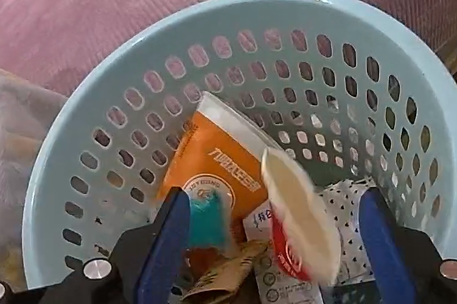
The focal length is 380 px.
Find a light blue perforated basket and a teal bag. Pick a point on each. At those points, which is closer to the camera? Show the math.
Light blue perforated basket: pixel (400, 53), depth ≈ 20.4 cm
Teal bag: pixel (210, 220), depth ≈ 27.6 cm
Comparison: 20.4 < 27.6
Closer: light blue perforated basket
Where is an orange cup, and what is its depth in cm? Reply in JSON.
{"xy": [218, 165], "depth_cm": 29.2}
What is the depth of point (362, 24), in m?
0.223
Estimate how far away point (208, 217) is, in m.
0.276
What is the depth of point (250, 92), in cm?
32.3
